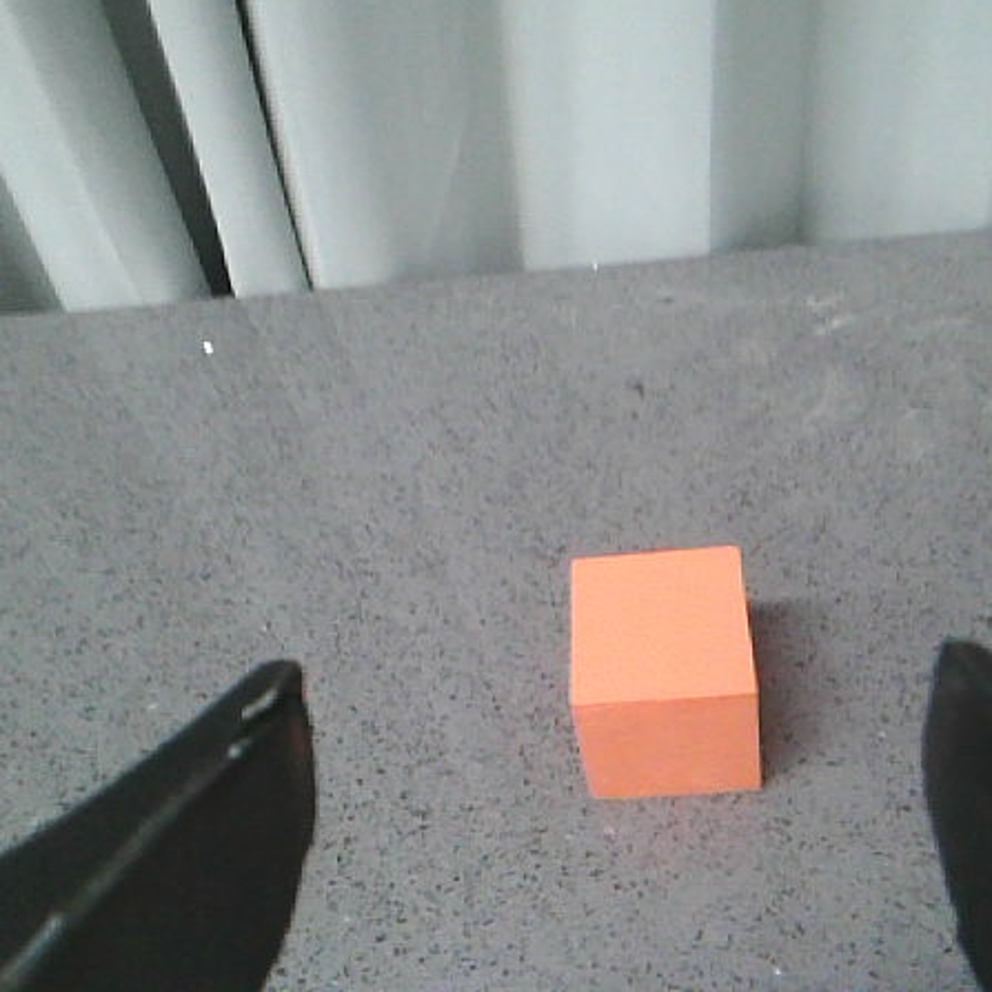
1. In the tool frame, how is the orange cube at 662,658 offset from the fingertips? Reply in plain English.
The hand-frame displacement from the fingertips to the orange cube at 662,658 is 1.1 cm right, 11.9 cm down and 20.4 cm forward.
